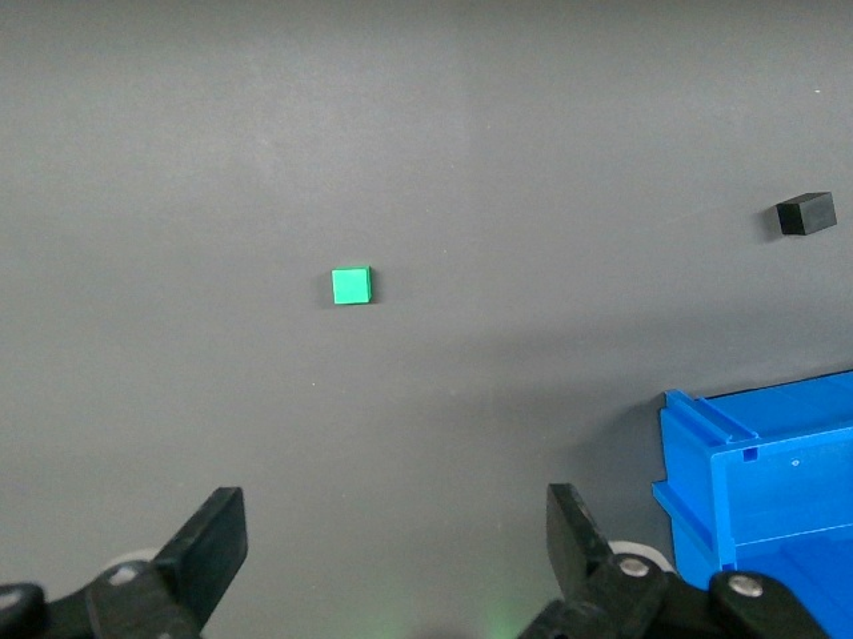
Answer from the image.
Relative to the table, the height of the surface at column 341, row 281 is 1.8cm.
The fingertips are 42.2cm off the table.
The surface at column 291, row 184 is 0.0cm above the table.
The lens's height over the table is 57.0cm.
